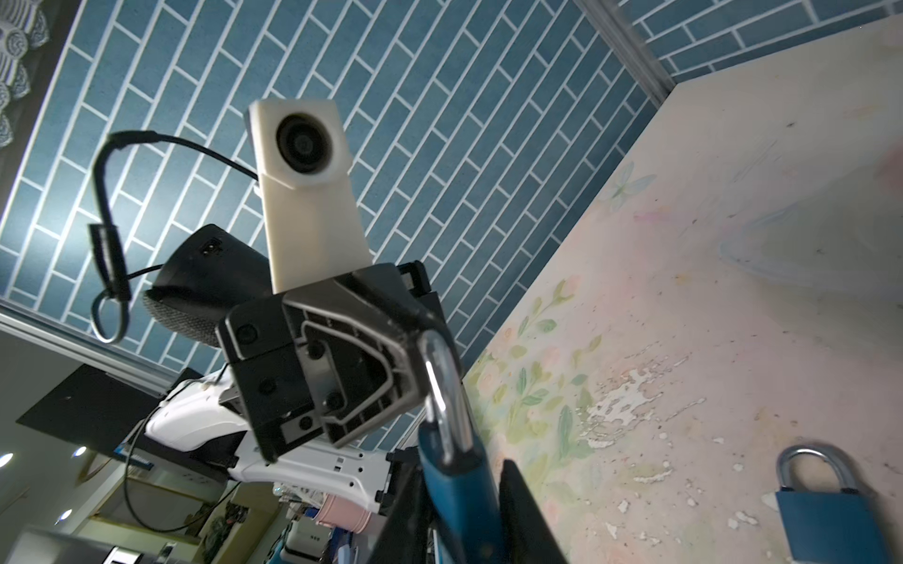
Quick check: fingertips to the small blue padlock, along the approach axis, how far?
0.054 m

Side offset from my fingertips to the small blue padlock?
right 0.244 m

